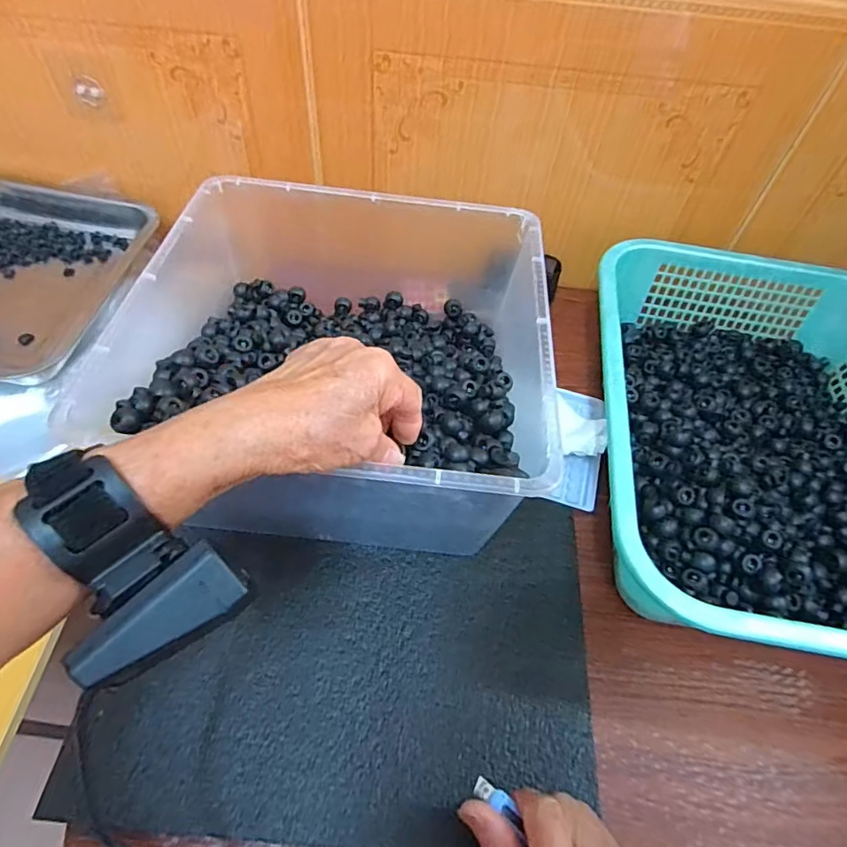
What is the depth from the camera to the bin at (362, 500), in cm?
45.8
